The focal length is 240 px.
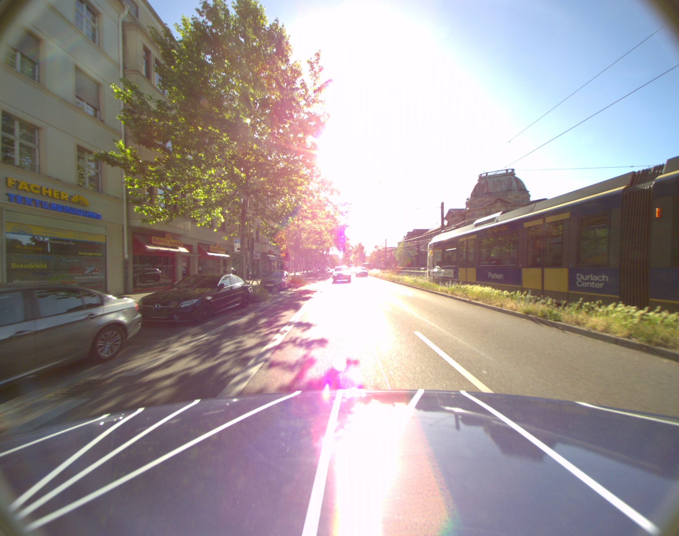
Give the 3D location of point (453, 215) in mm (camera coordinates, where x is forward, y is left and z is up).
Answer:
(74919, -35299, 17402)

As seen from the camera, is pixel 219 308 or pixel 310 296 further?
pixel 310 296

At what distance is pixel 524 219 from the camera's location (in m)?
7.69

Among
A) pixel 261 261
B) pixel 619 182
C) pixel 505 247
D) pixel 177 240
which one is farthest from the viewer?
pixel 261 261

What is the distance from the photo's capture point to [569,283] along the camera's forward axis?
615 centimetres

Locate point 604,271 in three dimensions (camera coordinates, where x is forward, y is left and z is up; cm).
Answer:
(535, -593, -2)

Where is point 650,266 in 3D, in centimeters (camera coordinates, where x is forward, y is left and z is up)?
(462, -599, 9)

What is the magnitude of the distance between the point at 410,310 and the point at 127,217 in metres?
14.8

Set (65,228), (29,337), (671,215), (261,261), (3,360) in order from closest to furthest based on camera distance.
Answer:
1. (3,360)
2. (29,337)
3. (671,215)
4. (65,228)
5. (261,261)

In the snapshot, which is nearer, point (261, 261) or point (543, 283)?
point (543, 283)

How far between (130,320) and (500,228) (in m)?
11.2

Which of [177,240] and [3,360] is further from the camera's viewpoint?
[177,240]

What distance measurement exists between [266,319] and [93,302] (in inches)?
177

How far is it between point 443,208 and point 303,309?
1843cm

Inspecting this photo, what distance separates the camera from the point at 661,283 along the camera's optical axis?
4.38 meters

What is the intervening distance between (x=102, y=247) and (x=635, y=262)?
18.5m

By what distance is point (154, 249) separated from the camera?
44.7ft

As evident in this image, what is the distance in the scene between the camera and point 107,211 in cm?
1153

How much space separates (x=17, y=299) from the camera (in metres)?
3.27

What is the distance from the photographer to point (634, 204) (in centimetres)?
480

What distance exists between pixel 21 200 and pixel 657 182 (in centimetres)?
1763

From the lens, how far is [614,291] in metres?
5.14

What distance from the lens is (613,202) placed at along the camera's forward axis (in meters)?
5.24
